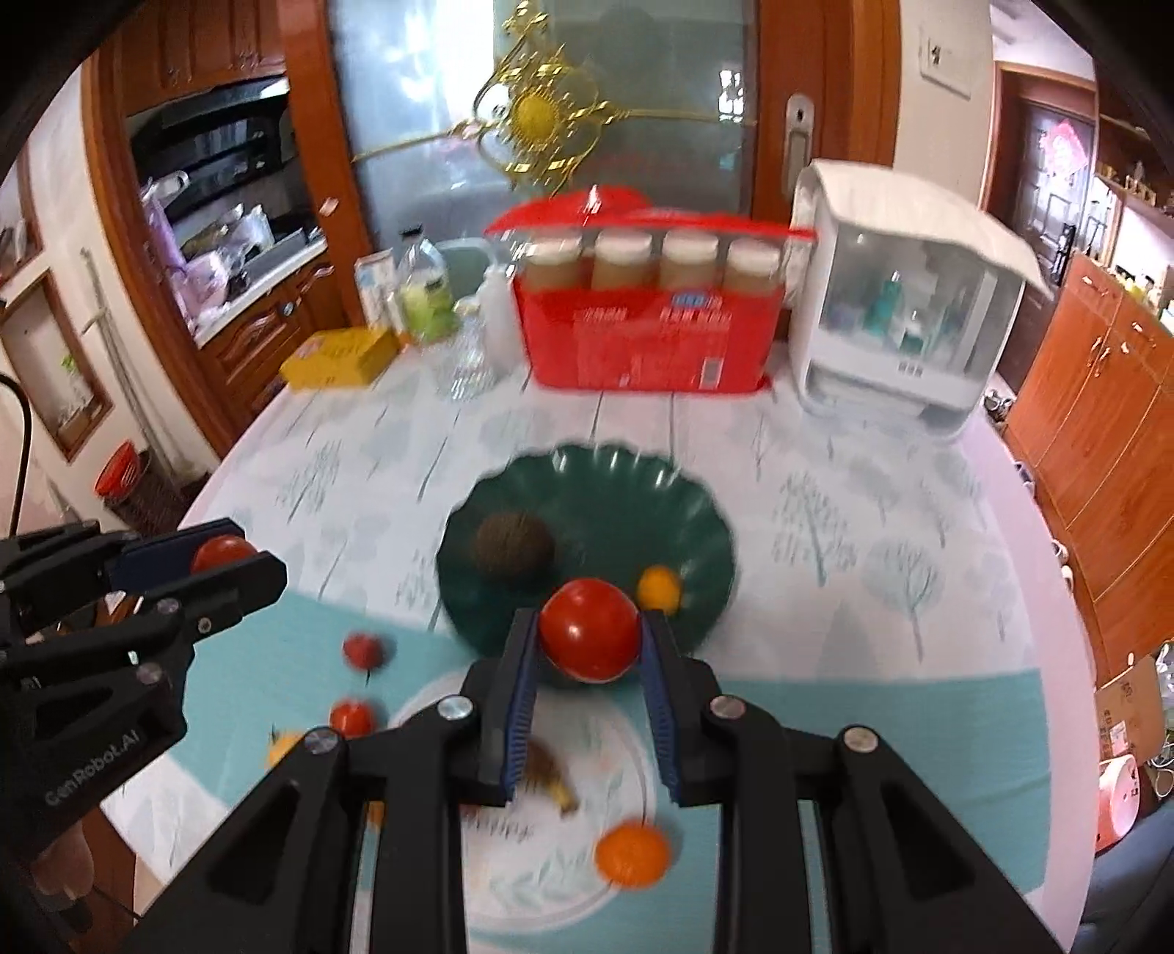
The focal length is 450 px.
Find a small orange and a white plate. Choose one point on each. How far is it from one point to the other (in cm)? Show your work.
Small orange: at (659, 588), depth ≈ 32.7 cm
White plate: at (544, 874), depth ≈ 22.2 cm
Gap in the image plane ≈ 20.1 cm
Depth gap = 32.7 - 22.2 = 10.5 cm
Distance = sqrt(gap in the image plane^2 + depth gap^2) = sqrt(20.1^2 + 10.5^2) = 22.7 cm
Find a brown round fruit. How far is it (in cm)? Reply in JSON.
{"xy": [514, 547], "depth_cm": 32.5}
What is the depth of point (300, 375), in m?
0.593
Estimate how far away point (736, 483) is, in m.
0.431
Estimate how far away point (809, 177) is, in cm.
36.2
